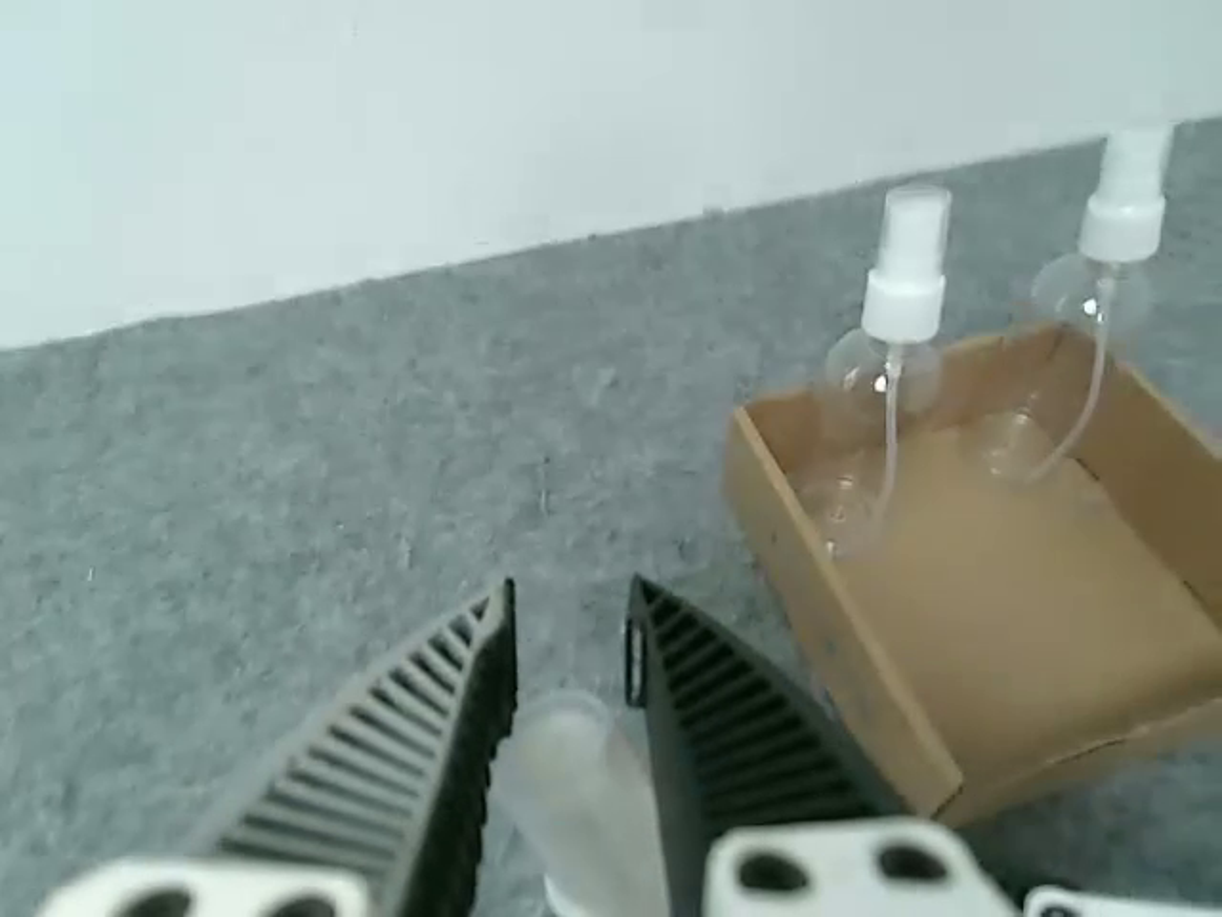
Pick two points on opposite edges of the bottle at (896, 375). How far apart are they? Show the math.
Actual size ~ 3.5 cm
Opposite edges: (831, 351), (937, 390)
Size in pixels = sqrt((937 - 831)**2 + (390 - 351)**2) = 113 px
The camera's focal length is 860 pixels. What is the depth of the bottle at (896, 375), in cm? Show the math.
Distance = focal length * actual size / size in pixels = 860 * 3.5 / 113 = 26.6 cm
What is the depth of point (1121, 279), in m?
0.29
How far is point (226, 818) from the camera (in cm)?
8.0
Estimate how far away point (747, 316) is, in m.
0.40
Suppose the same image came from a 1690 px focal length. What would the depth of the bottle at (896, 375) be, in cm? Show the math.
Distance = focal length * actual size / size in pixels = 1690 * 3.5 / 113 = 52.3 cm
